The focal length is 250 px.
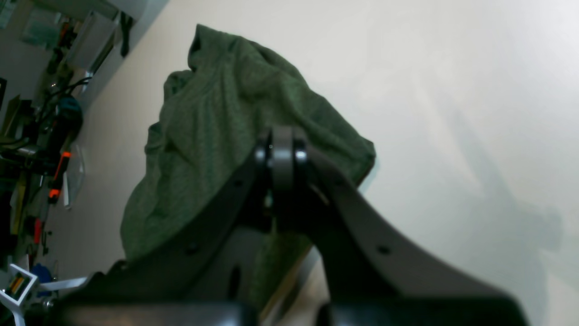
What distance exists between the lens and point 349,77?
202 millimetres

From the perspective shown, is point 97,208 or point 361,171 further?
point 97,208

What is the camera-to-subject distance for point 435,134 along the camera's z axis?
15.9 centimetres

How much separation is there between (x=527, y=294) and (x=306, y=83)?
20.1cm

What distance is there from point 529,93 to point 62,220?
2.622 feet

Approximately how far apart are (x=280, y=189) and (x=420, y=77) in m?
0.139

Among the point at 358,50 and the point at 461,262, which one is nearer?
the point at 461,262

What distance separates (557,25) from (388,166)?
117 millimetres

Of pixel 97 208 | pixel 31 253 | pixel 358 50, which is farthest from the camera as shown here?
pixel 31 253

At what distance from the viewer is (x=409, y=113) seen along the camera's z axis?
17.0 centimetres

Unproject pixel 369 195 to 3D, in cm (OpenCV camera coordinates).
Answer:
(5.6, 2.3, 17.6)

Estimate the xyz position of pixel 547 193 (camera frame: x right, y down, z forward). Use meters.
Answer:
(0.130, 0.015, 0.124)

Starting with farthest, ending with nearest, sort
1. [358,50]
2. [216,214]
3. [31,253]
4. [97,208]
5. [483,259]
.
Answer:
[31,253] > [97,208] > [358,50] > [483,259] > [216,214]

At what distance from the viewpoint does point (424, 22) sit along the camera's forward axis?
0.574 ft

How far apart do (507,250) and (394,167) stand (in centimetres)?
7.3

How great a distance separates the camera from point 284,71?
23.1 centimetres

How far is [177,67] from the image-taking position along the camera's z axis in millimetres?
378

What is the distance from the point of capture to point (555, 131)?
0.125 meters

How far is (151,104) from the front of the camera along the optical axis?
15.96 inches

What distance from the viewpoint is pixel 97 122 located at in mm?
549

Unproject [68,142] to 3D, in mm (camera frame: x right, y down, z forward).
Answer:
(-593, -55, 654)

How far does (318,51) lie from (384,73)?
70 mm

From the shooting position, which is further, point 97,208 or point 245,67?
point 97,208
